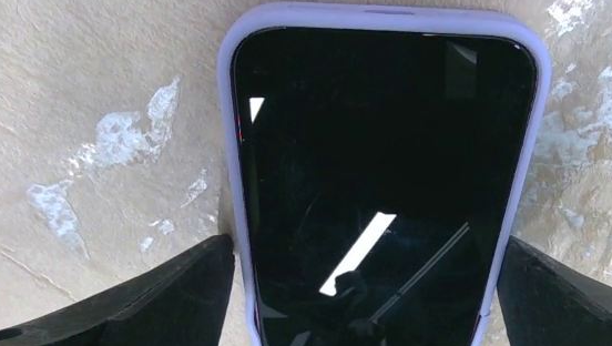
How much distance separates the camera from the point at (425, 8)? 4.3 inches or so.
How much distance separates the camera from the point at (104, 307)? 3.7 inches or so.
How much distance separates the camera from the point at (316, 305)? 5.9 inches or so.
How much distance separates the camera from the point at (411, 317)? 5.8 inches or so.
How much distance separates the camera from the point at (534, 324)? 4.2 inches or so.
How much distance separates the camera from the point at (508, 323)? 5.1 inches or so.
